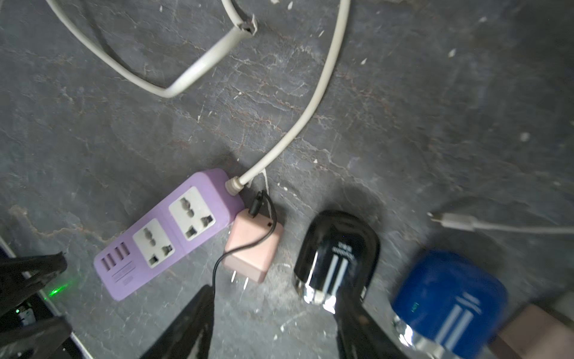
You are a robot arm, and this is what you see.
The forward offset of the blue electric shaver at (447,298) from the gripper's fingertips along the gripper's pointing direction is 1 inch.
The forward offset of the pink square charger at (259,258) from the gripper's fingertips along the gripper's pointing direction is 2 inches.
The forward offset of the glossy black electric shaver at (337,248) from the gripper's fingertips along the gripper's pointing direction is 2 inches.
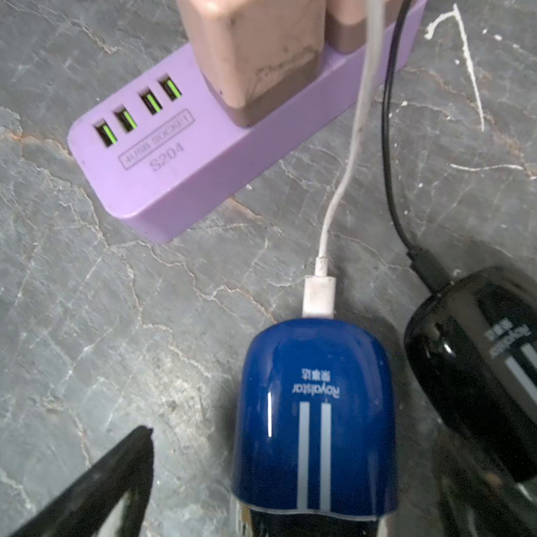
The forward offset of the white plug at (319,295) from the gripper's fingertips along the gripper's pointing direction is 2 inches.
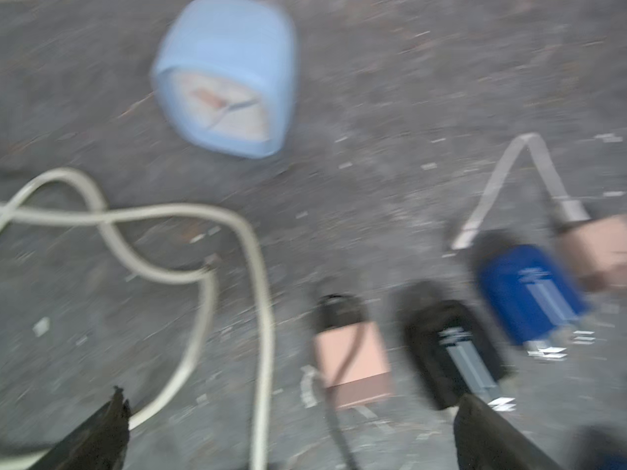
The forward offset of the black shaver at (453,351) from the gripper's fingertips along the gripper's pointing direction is 4 inches.
